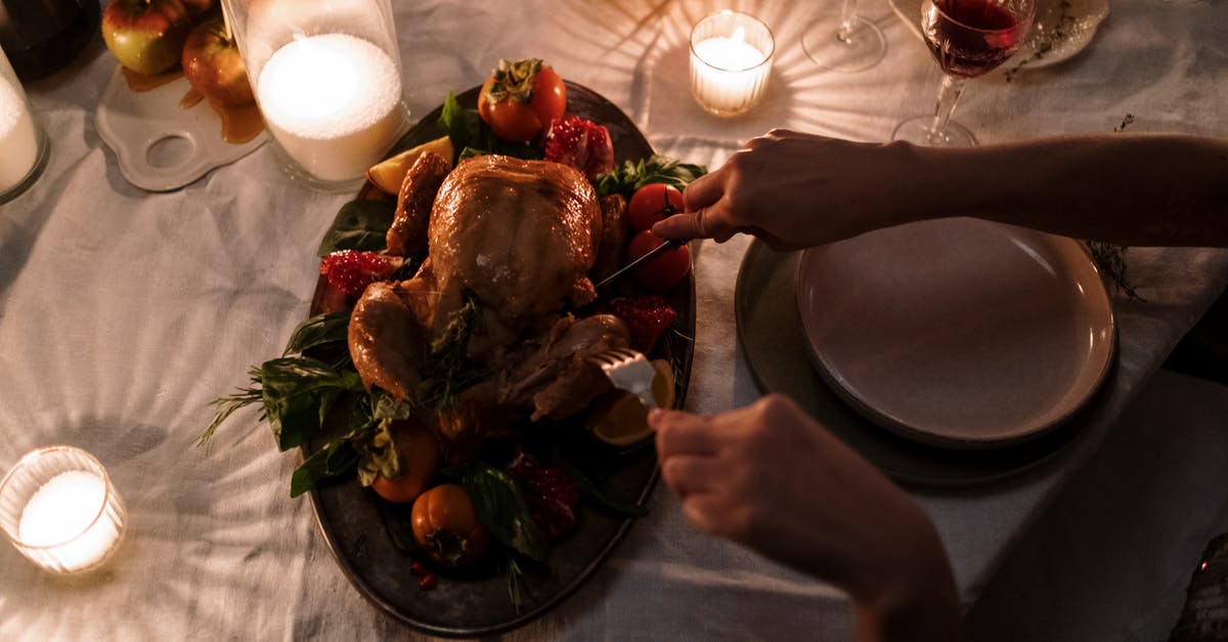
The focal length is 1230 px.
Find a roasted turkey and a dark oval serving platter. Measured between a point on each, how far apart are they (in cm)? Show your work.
Roasted turkey: pixel (498, 287), depth ≈ 87.4 cm
Dark oval serving platter: pixel (572, 555), depth ≈ 84.5 cm
Gap across the image ≈ 19.2 cm
Depth gap = 87.4 - 84.5 = 2.9 cm
Total distance = √(gap across the image² + depth gap²) = √(19.2² + 2.9²) = 19.4 cm
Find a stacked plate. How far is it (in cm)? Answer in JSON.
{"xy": [934, 340], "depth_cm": 92.2}
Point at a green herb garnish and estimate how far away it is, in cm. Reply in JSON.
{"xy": [646, 175], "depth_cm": 98.8}
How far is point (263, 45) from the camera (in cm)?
102.2
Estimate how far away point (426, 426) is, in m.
0.864
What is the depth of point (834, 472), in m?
0.678
